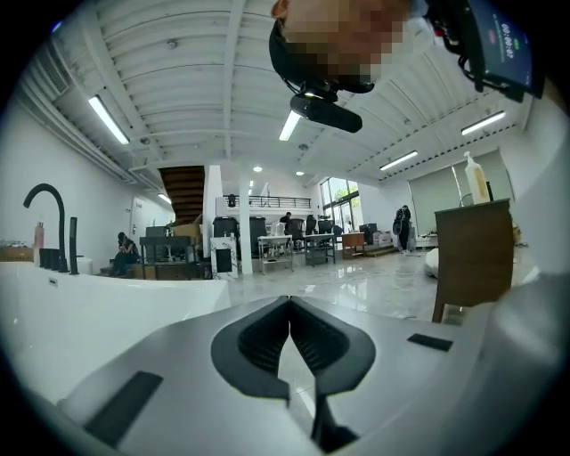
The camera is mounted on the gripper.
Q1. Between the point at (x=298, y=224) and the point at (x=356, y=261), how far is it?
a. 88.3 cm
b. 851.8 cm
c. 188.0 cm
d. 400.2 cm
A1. c

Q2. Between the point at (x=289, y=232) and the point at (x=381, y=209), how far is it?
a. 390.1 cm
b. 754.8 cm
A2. a

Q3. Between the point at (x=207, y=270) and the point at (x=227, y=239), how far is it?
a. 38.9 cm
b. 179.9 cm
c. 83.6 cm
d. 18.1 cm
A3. c

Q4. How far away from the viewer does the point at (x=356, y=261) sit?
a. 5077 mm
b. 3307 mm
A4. b

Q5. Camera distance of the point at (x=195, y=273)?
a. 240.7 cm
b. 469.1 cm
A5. a

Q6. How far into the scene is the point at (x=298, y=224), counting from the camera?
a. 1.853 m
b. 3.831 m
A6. b

